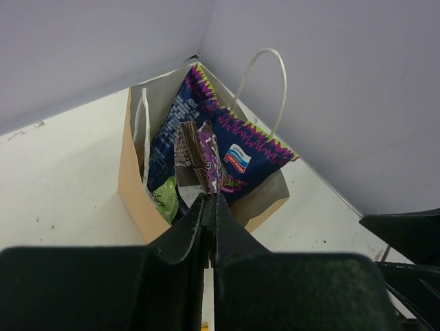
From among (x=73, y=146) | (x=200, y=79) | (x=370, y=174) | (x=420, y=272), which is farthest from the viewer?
(x=370, y=174)

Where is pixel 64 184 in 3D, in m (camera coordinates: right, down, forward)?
(-0.290, 0.029, 0.483)

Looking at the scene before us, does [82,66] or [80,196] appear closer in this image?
[80,196]

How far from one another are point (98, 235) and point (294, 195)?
42.7 centimetres

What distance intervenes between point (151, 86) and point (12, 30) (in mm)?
278

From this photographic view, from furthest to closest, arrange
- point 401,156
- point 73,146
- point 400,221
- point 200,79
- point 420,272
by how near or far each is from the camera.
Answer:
point 401,156
point 73,146
point 200,79
point 400,221
point 420,272

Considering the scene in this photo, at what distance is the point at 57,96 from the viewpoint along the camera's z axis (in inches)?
21.63

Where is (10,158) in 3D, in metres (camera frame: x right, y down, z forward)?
(-0.382, -0.017, 0.475)

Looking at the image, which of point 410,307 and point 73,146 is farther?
point 73,146

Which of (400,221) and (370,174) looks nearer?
(400,221)

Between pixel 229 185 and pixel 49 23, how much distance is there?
422mm

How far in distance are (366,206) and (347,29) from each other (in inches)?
17.32

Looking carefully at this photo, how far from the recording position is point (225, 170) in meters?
0.28

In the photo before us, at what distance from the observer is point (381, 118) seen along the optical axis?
1.903 feet

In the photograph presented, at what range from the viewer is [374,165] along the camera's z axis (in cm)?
64.2

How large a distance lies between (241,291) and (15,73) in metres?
0.58

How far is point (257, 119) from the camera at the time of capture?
0.74 metres

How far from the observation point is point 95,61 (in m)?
0.56

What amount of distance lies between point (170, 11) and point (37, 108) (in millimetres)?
356

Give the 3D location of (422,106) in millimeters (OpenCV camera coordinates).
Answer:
(389, -120, 520)

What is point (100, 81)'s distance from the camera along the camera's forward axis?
0.61m

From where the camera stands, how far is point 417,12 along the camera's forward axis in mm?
459

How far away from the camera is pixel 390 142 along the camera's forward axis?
0.59m
